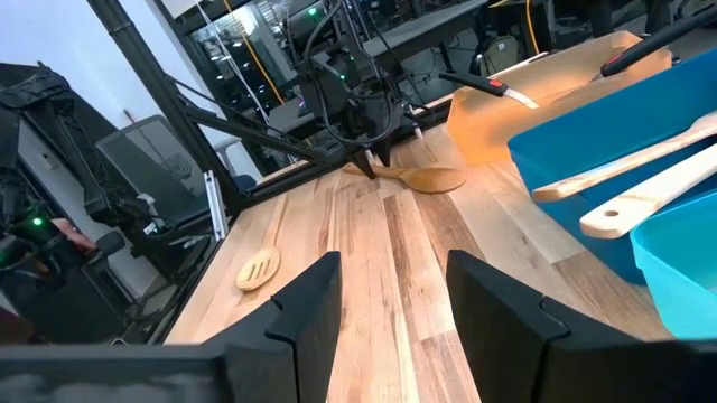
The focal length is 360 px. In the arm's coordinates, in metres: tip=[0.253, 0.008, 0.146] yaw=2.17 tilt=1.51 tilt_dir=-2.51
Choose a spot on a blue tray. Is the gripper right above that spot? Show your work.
Blue tray: at (651, 111)
Going straight down, the gripper lands: below the picture
Offset right in the picture ~ 0.256 m
Offset up in the picture ~ 0.293 m
Picture right, in the arm's axes = (cos(yaw), sin(yaw)) = (cos(2.17), sin(2.17)) = (-0.564, 0.826)
Picture up, in the arm's axes = (-sin(yaw), cos(yaw)) = (-0.826, -0.564)
Move = offset right * picture right + offset up * picture up = 0.256 * (-0.564, 0.826) + 0.293 * (-0.826, -0.564) = (-0.386, 0.046) m
New position = tip + move = (0.253, 0.008) + (-0.386, 0.046) = (-0.133, 0.054) m
Distance to move = sqrt((-0.386)**2 + 0.046**2) = 0.389 m
Lined up (within 0.02 m)? 0.389 >= 0.02, so no
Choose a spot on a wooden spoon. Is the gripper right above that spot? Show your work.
Wooden spoon: at (629, 208)
Going straight down, the gripper lands: below the picture
Offset right in the picture ~ 0.117 m
Offset up in the picture ~ 0.103 m
Picture right, in the arm's axes = (cos(yaw), sin(yaw)) = (cos(2.17), sin(2.17)) = (-0.564, 0.826)
Picture up, in the arm's axes = (-sin(yaw), cos(yaw)) = (-0.826, -0.564)
Move = offset right * picture right + offset up * picture up = 0.117 * (-0.564, 0.826) + 0.103 * (-0.826, -0.564) = (-0.151, 0.039) m
New position = tip + move = (0.253, 0.008) + (-0.151, 0.039) = (0.102, 0.047) m
Distance to move = sqrt((-0.151)**2 + 0.039**2) = 0.156 m
Lined up (within 0.02 m)? 0.156 >= 0.02, so no
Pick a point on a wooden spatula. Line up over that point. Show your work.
Wooden spatula: at (561, 189)
Going straight down, the gripper lands: below the picture
Offset right in the picture ~ 0.092 m
Offset up in the picture ~ 0.128 m
Picture right, in the arm's axes = (cos(yaw), sin(yaw)) = (cos(2.17), sin(2.17)) = (-0.564, 0.826)
Picture up, in the arm's axes = (-sin(yaw), cos(yaw)) = (-0.826, -0.564)
Move = offset right * picture right + offset up * picture up = 0.092 * (-0.564, 0.826) + 0.128 * (-0.826, -0.564) = (-0.158, 0.004) m
New position = tip + move = (0.253, 0.008) + (-0.158, 0.004) = (0.095, 0.012) m
Distance to move = sqrt((-0.158)**2 + 0.004**2) = 0.158 m
Lined up before the move (within 0.02 m)? 0.158 >= 0.02, so no
